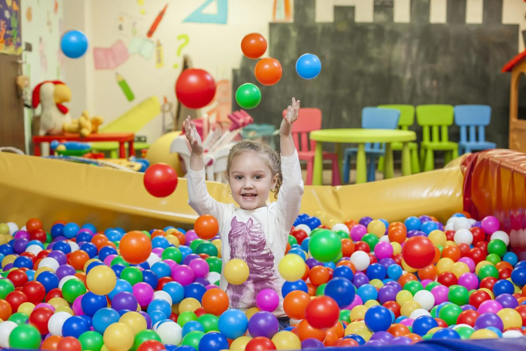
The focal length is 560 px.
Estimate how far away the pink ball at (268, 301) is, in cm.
141.7
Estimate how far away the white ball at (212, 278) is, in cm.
183.2
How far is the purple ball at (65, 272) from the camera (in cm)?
179.2
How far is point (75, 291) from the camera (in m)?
1.563
